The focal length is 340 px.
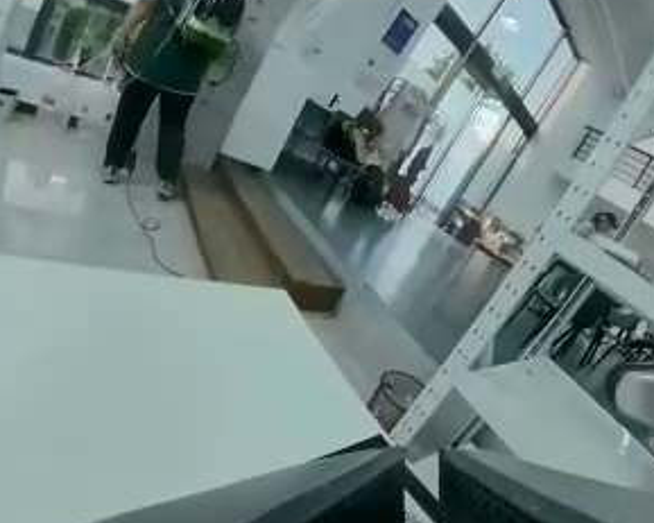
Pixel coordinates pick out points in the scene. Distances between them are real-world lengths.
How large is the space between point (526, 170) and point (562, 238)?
6800 mm

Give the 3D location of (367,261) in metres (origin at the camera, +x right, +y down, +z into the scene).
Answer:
(0.334, -0.003, 2.872)

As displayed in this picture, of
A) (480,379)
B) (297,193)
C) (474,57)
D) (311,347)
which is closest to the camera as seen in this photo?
(311,347)

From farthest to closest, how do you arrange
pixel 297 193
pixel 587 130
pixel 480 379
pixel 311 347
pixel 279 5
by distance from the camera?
pixel 587 130
pixel 297 193
pixel 279 5
pixel 480 379
pixel 311 347

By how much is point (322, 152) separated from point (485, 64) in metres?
3.402

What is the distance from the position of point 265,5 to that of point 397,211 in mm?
3157

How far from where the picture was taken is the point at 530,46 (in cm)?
480.7

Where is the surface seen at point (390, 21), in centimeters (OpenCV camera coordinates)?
(57.7, -273.7, 348.4)

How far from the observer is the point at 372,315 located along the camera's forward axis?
76.59 inches

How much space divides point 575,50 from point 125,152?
7.769m

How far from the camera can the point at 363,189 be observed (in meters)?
4.341

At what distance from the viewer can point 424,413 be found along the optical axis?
0.760 metres

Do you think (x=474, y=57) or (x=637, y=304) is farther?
(x=474, y=57)

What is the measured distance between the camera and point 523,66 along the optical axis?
499.6 cm

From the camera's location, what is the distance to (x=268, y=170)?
3392 mm

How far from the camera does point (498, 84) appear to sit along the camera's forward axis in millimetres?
4989

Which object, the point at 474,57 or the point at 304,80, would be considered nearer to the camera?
the point at 304,80

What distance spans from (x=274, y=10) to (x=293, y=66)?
1.666 feet

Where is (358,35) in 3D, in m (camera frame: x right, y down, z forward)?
(0.232, -2.465, 3.441)

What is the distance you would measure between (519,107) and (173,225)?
6.157 meters

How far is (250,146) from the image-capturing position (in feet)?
10.381

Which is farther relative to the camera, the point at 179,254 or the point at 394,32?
the point at 394,32

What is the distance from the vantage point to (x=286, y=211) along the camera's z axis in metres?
2.819
